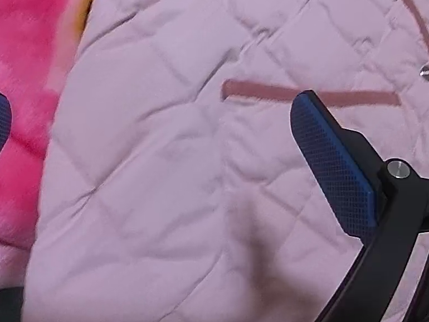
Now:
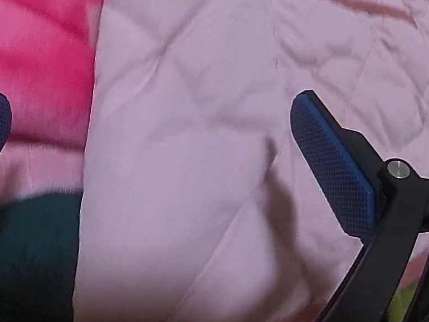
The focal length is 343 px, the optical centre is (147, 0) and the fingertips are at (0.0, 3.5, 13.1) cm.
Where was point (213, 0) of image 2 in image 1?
[152, 132]
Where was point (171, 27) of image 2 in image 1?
[102, 169]
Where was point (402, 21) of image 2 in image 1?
[380, 105]
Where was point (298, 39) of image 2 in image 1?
[248, 155]
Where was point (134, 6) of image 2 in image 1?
[72, 146]
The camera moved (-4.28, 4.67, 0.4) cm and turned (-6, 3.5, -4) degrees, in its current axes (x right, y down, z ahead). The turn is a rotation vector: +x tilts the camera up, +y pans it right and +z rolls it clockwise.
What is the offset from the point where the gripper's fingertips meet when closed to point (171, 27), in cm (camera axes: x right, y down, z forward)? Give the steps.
Same point in image 1: (102, 169)
Lens distortion: large, but it mostly cancels out here
Corrected for the turn = (102, 169) rotated by (6, -3.5, 4) degrees = (73, 124)
Shift in x = 73 - 171 = -98 px
Pixels from centre = 73 - 147 = -74 px
Depth = (focal length · move right - pixels from centre · move ahead) / shift = (343 · (-4.28) - (-74) · 0.4) / (-98) = (-1468.04 - (-29.6)) / (-98) = -1438.44 / (-98) = 14.7 cm
Right of the camera = (x - centre x) · depth / focal length = (171 - 147) · 14.7 / 343 = 1.0 cm
Down from the camera = (y - centre y) · depth / focal length = (27 - 0) · 14.7 / 343 = 1.2 cm
From the fingertips = (right, down, depth) - fingertips = (1.0, 1.2, 14.7) - (0.0, 3.5, 13.1) = (1.0, -2.3, 1.6) cm
Between the fingers? no
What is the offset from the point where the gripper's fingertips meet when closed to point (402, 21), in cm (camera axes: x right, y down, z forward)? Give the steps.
Same point in image 1: (380, 105)
Lens distortion: too large to triangulate
Depth by eye ≈ 20.1 cm
Right of the camera ≈ 18.7 cm
Down from the camera ≈ 1.5 cm
From the fingertips = (right, down, depth) - fingertips = (18.7, 1.5, 20.1) - (0.0, 3.5, 13.1) = (18.7, -2.0, 7.0) cm
Between the fingers? no
